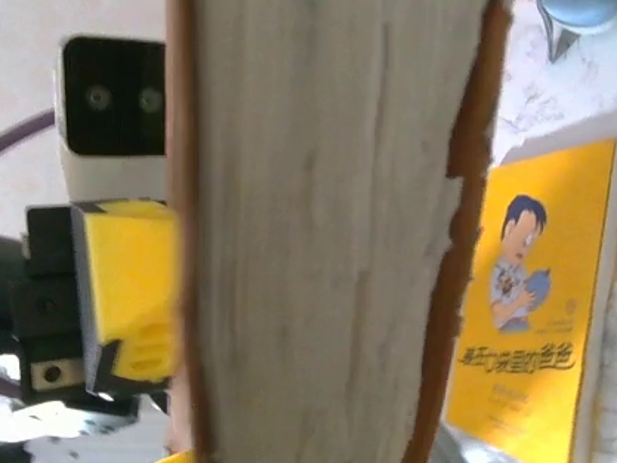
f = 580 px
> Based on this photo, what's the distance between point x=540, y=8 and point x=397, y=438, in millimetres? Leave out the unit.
473
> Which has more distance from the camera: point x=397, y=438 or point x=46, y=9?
point x=46, y=9
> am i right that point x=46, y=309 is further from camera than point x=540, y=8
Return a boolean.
False
